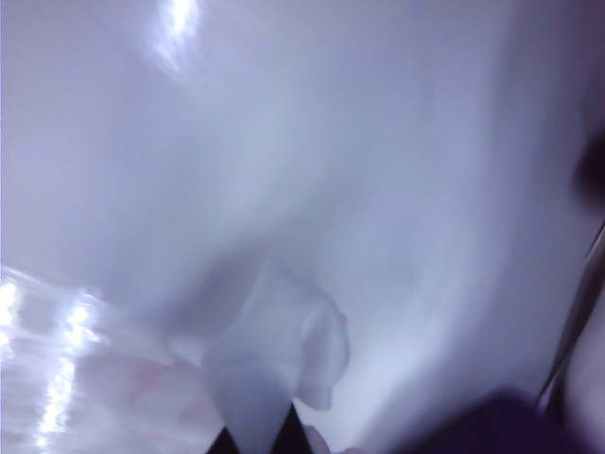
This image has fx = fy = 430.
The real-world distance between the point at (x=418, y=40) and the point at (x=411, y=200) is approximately 57 mm.
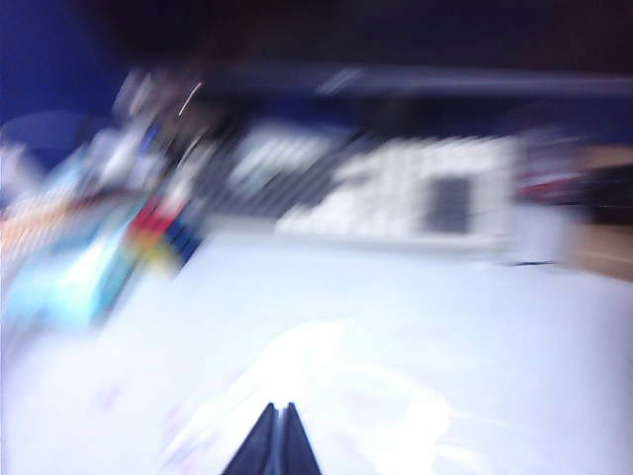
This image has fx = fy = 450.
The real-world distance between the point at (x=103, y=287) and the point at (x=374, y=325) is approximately 314 mm.
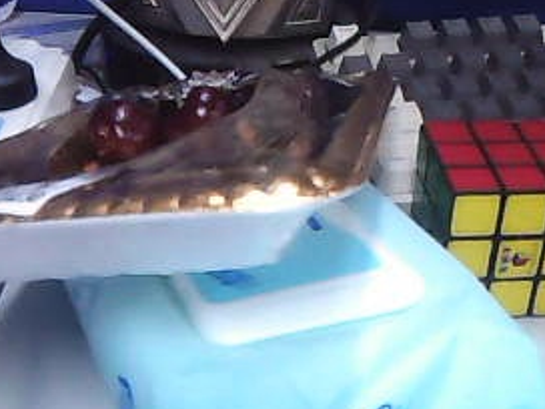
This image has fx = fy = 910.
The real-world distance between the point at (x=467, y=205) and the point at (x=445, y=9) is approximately 330 mm.
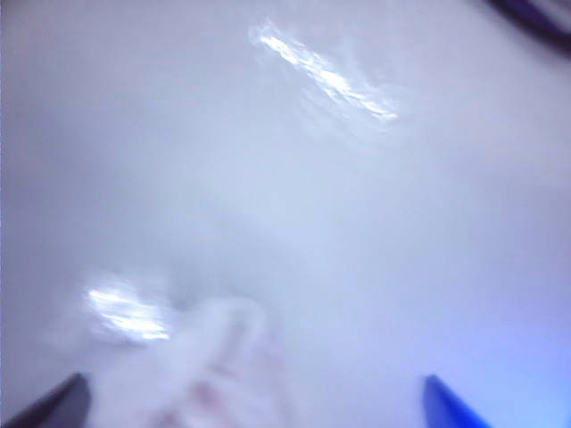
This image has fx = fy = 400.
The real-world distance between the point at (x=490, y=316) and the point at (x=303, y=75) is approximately 176 mm.
